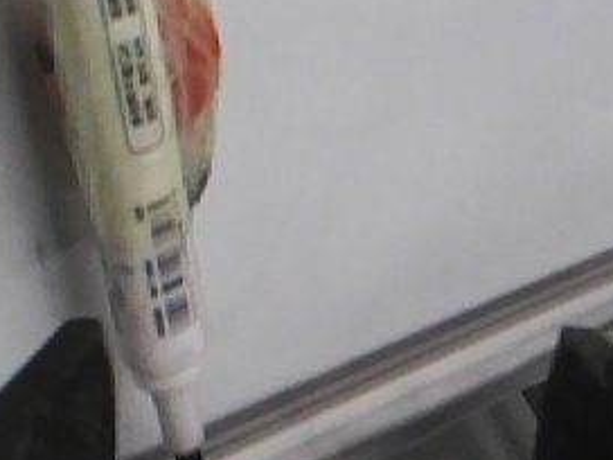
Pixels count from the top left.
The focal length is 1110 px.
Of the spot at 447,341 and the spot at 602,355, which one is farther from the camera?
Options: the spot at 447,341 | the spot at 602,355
the spot at 447,341
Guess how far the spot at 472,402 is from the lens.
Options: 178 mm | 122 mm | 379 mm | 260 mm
260 mm
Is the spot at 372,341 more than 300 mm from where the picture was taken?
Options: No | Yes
No
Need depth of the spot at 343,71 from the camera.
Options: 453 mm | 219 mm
219 mm
